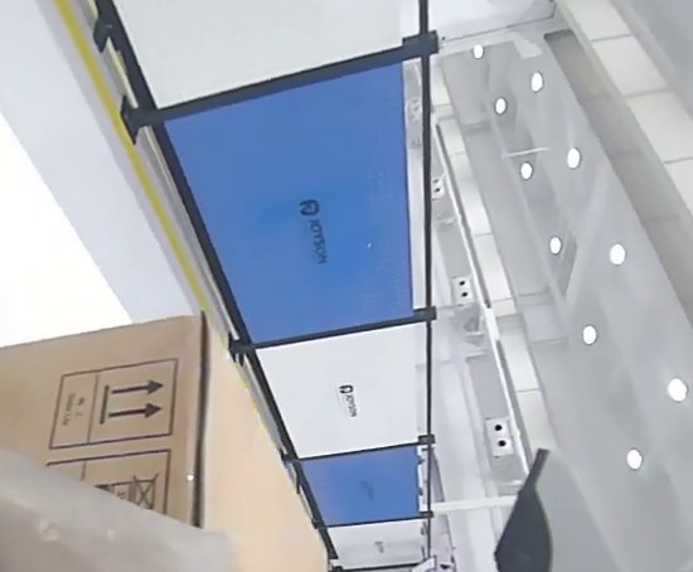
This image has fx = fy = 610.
Prompt: Pixel (303, 400) is how far from pixel (135, 106) in feet?
Response: It comes to 6.8 ft.

Prompt: how far away is pixel (577, 291) from the camera in this shot
Measure in feet.
Response: The camera is 26.6 ft from pixel (577, 291).

Prompt: What's the range from the camera to pixel (363, 281) in feet?
Response: It's about 10.3 ft away.

Prompt: Give me the direct distance from pixel (299, 267) to pixel (363, 281). Measure in feet.
Response: Around 1.1 ft, point to point.

